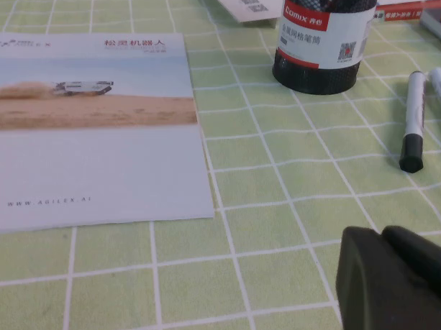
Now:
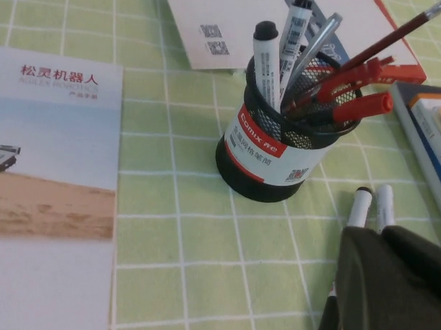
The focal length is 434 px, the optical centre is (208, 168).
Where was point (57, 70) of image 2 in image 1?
[131, 41]
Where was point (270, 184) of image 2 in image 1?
[325, 68]
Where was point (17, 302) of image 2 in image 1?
[129, 161]
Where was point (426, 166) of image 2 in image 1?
out of view
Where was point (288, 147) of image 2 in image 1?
[330, 15]
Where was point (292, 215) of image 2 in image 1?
[353, 99]
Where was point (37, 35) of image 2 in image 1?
[112, 25]
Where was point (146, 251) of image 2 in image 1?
[227, 129]
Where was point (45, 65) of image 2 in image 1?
[122, 39]
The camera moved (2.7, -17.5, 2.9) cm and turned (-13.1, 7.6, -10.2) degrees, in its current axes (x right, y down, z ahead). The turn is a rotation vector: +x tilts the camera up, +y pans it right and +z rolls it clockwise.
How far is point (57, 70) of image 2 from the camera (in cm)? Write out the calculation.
Same point in image 1: (131, 41)
Lens distortion: small
Corrected for the turn = (131, 41) rotated by (13.1, -7.6, 10.2) degrees = (95, -102)
Shift in y = -102 - 70 = -172 px
Pixels from centre = -102 - 168 = -270 px
Depth = (focal length · move down - pixels from centre · move ahead) / shift = (434 · (-17.5) - (-270) · 2.9) / (-172) = (-7595 - (-783)) / (-172) = -6812 / (-172) = 39.6 cm
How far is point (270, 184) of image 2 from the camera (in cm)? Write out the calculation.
Same point in image 1: (325, 68)
Lens distortion: small
Corrected for the turn = (325, 68) rotated by (13.1, -7.6, 10.2) degrees = (297, -20)
Shift in y = -20 - 184 = -204 px
Pixels from centre = -20 - 168 = -188 px
Depth = (focal length · move down - pixels from centre · move ahead) / shift = (434 · (-17.5) - (-188) · 2.9) / (-204) = (-7595 - (-545.2)) / (-204) = -7049.8 / (-204) = 34.6 cm
